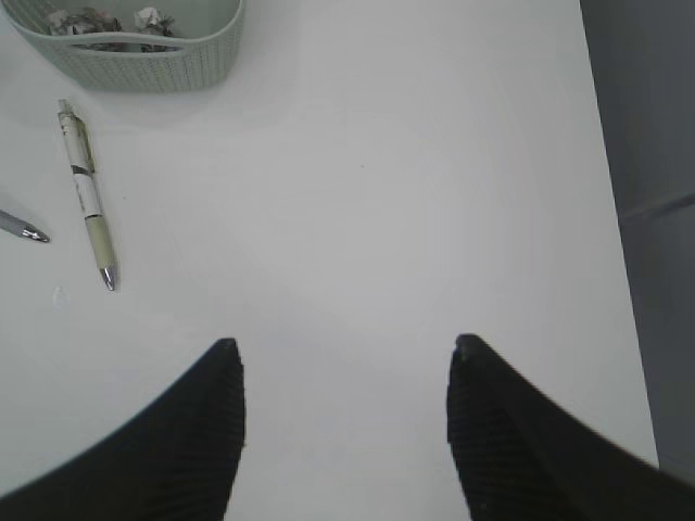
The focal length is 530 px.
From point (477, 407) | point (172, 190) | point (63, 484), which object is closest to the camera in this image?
point (63, 484)

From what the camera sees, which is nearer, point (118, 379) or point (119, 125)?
point (118, 379)

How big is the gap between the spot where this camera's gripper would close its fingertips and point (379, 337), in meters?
0.297

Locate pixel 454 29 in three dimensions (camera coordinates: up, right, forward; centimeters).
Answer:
(18.8, 9.3, 48.1)

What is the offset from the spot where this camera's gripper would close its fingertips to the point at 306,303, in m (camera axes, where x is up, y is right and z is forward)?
(-0.024, -0.032, 0.288)

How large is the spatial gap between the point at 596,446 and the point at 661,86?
1.845ft

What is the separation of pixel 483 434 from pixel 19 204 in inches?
15.71

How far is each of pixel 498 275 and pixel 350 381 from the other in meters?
0.150

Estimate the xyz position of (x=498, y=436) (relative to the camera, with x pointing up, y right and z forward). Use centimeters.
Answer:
(-3.3, 2.4, 8.8)

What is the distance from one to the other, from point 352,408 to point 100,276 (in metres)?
0.208

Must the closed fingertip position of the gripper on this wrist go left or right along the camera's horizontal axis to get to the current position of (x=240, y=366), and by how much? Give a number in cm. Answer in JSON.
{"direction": "left", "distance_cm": 2.2}

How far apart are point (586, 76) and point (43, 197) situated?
46.7cm

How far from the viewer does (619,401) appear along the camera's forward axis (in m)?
0.435

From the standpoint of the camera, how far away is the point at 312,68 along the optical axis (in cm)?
45.1

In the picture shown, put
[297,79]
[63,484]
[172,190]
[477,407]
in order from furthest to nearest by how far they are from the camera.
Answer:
1. [297,79]
2. [172,190]
3. [477,407]
4. [63,484]

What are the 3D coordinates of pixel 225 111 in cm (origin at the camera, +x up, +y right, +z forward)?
(10.3, -10.0, 43.1)

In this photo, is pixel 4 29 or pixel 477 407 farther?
pixel 4 29

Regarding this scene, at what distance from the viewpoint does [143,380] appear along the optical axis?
379 millimetres

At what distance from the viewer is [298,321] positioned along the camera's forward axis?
0.405 m

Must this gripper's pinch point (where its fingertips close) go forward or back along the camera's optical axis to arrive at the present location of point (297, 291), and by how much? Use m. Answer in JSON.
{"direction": "forward", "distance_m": 0.289}

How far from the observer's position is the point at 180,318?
391 millimetres

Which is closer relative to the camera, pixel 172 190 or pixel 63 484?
pixel 63 484

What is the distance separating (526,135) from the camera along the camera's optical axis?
47.1 centimetres

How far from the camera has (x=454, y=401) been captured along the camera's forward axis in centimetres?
11.5

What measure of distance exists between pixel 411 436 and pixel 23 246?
1.029 ft

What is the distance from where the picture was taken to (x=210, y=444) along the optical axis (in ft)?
0.304

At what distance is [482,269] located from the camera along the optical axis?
439 mm
